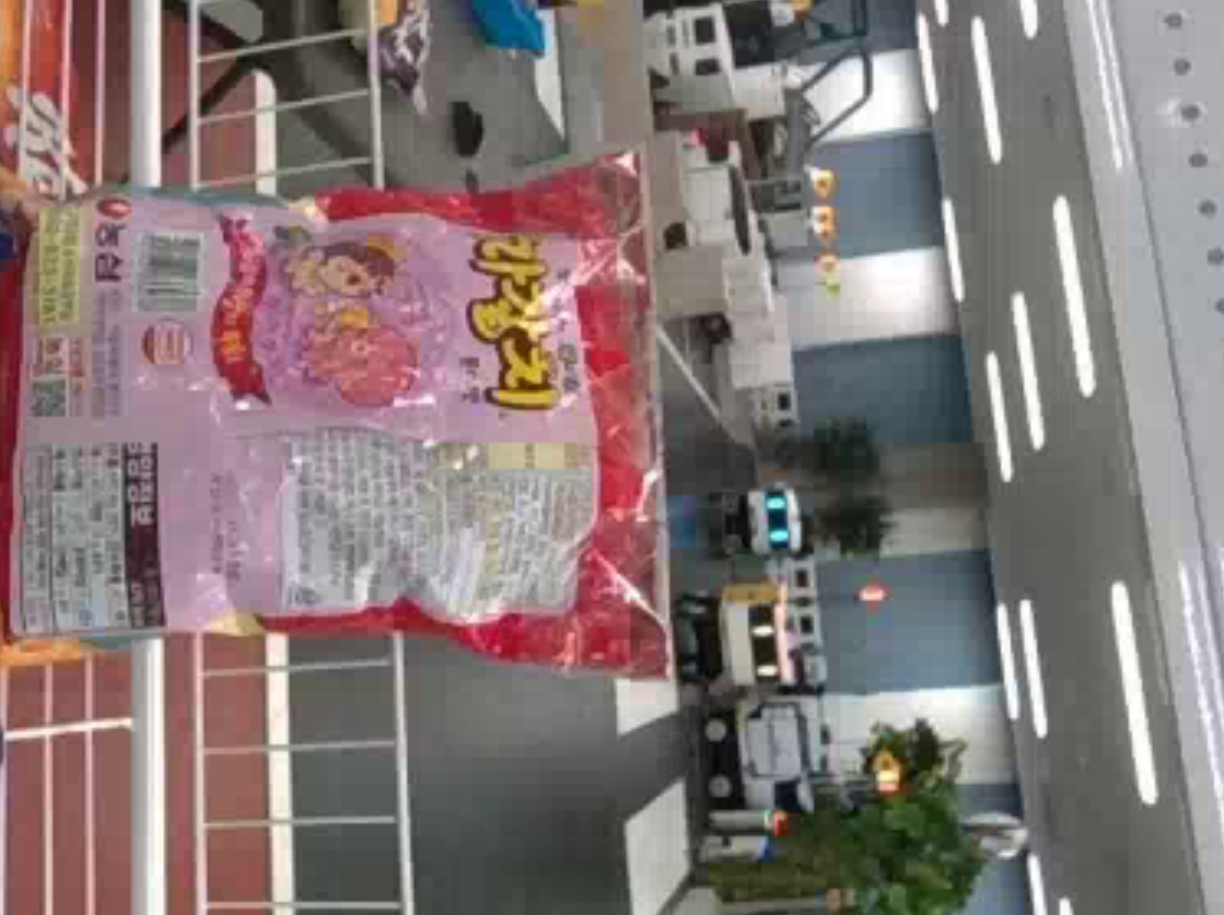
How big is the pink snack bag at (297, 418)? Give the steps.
Physical span ≈ 19.7 cm
Edge pixels: (11, 418), (654, 418)
Apparent span = 654 - 11 = 643 px
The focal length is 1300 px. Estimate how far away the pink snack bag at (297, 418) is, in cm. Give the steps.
Depth = focal length * physical span / apparent span = 1300 * 19.7 / 643 = 39.8 cm
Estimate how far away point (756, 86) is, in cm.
875.1
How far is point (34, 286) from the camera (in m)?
0.376
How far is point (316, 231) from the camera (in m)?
0.413
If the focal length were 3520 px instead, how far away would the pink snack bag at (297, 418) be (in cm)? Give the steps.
Depth = focal length * physical span / apparent span = 3520 * 19.7 / 643 = 107.8 cm
